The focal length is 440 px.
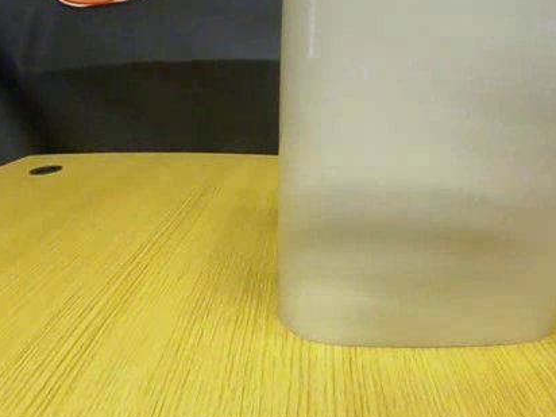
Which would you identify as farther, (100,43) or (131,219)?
(100,43)

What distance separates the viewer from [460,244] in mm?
192

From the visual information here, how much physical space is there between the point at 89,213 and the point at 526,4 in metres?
0.414

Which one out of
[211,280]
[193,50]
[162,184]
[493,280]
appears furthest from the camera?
[193,50]

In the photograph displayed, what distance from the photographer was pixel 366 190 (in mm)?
188

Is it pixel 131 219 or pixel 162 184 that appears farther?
pixel 162 184

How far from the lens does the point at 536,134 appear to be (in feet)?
0.558

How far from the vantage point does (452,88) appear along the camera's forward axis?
16.6cm

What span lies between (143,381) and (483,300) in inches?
7.03

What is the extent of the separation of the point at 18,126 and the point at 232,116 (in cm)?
44.5

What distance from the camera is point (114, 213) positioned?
1.363 ft

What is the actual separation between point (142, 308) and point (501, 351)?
0.215 meters

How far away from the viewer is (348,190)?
19.0cm

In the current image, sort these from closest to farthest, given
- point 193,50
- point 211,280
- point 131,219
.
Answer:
point 211,280, point 131,219, point 193,50

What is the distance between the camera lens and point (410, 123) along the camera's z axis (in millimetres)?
174

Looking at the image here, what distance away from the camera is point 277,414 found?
0.538 ft

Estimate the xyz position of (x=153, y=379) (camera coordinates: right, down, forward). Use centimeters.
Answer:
(-6.1, 8.9, 18.3)

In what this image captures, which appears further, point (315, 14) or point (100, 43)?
point (100, 43)

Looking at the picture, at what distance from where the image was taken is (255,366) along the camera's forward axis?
0.197 meters

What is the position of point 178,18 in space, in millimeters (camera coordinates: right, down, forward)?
(-176, -380, 672)

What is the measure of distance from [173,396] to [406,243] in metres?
0.135

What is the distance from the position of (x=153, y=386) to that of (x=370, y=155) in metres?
0.154

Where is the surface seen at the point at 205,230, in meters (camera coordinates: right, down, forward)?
(-0.065, 0.021, 0.383)
